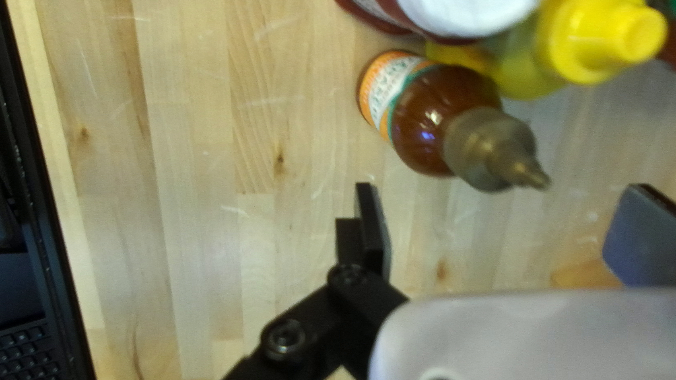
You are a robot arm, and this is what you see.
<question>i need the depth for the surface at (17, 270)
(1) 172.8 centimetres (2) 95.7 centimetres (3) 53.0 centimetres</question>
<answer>(3) 53.0 centimetres</answer>
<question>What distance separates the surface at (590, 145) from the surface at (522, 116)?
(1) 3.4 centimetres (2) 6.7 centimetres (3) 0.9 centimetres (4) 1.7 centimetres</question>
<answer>(2) 6.7 centimetres</answer>
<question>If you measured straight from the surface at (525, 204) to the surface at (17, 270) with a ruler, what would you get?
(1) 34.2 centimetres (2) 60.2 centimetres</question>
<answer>(2) 60.2 centimetres</answer>
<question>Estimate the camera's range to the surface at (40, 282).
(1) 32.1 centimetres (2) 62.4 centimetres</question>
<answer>(1) 32.1 centimetres</answer>
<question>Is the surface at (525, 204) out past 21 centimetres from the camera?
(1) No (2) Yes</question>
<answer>(2) Yes</answer>
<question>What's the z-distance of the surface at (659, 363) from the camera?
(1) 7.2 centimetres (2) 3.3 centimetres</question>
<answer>(1) 7.2 centimetres</answer>
